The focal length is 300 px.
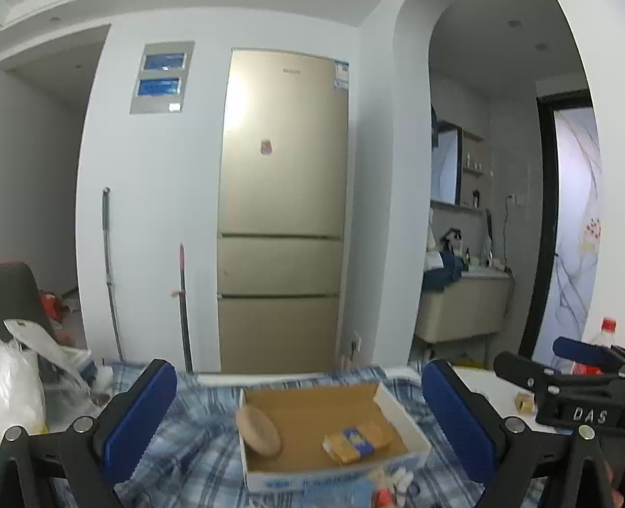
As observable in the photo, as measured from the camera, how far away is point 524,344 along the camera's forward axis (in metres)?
1.667

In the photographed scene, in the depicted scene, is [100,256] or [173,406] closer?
[173,406]

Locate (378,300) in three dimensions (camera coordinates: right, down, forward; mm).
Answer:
(339, 234, 1466)

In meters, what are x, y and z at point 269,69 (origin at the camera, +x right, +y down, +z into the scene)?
(-0.172, -0.782, 1.065)

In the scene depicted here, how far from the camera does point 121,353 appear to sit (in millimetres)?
1497

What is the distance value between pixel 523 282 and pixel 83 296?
2.959m

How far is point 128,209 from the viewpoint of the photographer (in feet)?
4.688

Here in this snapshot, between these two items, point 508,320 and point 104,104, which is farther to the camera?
point 508,320

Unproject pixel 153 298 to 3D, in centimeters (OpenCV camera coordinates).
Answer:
(-92.2, 24.9, 153.1)

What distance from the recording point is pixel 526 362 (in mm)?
139

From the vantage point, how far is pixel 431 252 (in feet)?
4.932

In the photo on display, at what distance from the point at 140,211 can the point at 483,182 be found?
2.406m

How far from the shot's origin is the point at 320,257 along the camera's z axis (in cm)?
123.1

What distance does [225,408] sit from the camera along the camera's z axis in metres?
0.418

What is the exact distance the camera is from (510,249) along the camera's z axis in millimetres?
1869

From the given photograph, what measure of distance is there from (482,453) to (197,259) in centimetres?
166.9

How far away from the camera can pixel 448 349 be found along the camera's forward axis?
2.139 meters

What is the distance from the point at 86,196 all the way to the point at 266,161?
1158mm

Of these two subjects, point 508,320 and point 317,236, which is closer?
point 317,236

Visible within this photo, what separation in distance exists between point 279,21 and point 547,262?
7.845 feet

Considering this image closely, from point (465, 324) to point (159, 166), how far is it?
2.011 m

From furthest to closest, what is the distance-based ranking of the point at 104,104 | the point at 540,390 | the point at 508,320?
the point at 508,320 > the point at 104,104 > the point at 540,390

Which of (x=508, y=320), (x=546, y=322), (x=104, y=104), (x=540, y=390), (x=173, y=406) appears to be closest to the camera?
(x=540, y=390)
